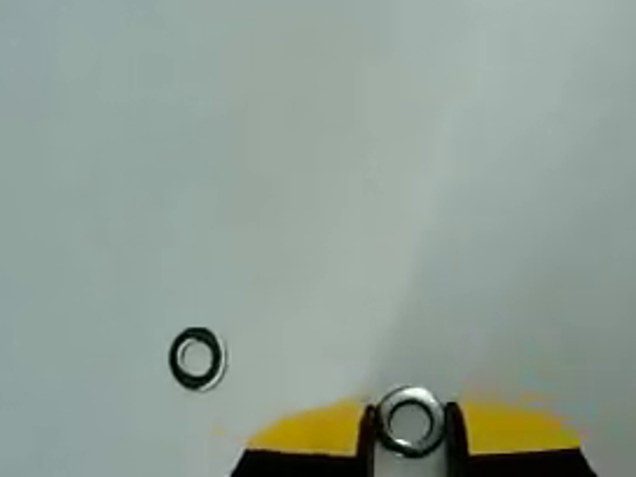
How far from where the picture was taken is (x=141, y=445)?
14.1 centimetres

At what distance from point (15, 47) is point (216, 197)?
0.183 meters

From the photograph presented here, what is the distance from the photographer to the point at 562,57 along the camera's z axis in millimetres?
155

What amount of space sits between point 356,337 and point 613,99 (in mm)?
119

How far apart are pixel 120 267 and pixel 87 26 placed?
0.139m

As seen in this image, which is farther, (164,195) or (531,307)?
(164,195)

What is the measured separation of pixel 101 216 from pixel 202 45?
0.081 metres

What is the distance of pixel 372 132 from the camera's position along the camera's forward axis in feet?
0.526

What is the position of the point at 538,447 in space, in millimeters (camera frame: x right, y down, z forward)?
(39, 40, 80)

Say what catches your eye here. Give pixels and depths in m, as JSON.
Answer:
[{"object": "table", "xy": [328, 38], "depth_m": 0.179}]

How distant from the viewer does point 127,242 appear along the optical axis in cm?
16.7

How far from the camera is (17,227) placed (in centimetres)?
18.2

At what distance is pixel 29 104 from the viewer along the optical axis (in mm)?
209

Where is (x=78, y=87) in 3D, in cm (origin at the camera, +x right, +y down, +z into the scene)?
(-11.3, -6.5, 20.3)

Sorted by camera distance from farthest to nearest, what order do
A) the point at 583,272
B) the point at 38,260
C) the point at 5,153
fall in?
the point at 5,153, the point at 38,260, the point at 583,272

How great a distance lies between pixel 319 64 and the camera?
0.176m

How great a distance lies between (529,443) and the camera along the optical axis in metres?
0.083

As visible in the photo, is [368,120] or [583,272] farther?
[368,120]
